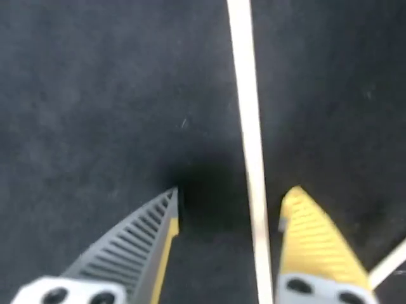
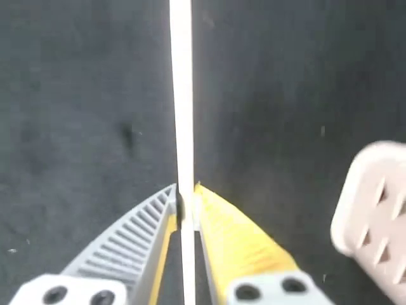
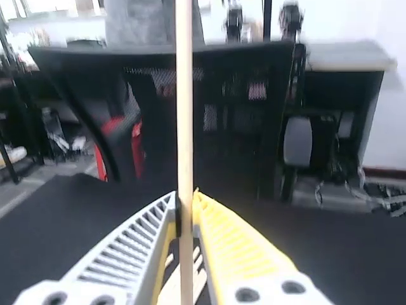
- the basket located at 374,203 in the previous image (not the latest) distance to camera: 166 mm
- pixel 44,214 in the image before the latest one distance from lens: 185 mm
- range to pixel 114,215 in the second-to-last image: 185 mm
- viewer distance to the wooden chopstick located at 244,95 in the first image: 93 mm
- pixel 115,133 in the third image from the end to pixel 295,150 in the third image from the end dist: 63 mm
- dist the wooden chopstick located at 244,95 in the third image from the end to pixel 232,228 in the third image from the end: 57 mm
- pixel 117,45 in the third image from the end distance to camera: 86 mm
